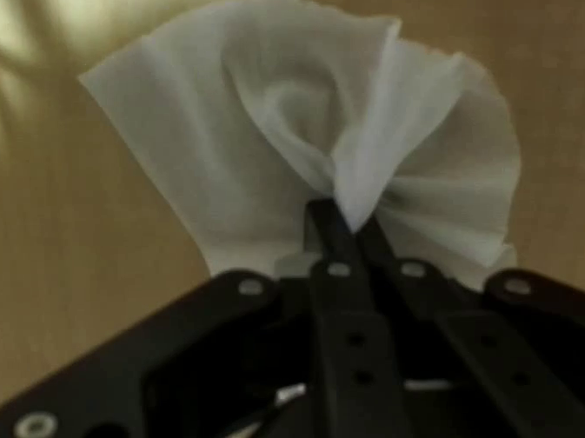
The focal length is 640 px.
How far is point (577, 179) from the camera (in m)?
0.15
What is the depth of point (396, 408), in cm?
8.1
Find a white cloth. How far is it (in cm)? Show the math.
Position in the image: (192, 132)
Edges: (116, 129), (519, 148)
Apparent span = sqrt((519 - 116)**2 + (148 - 129)**2) = 403 px
Physical span ~ 10.1 cm
Depth = focal length * physical span / apparent span = 640 * 10.1 / 403 = 16.0 cm
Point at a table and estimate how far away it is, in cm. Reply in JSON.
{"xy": [16, 236], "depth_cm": 20.1}
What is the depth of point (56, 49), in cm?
16.6
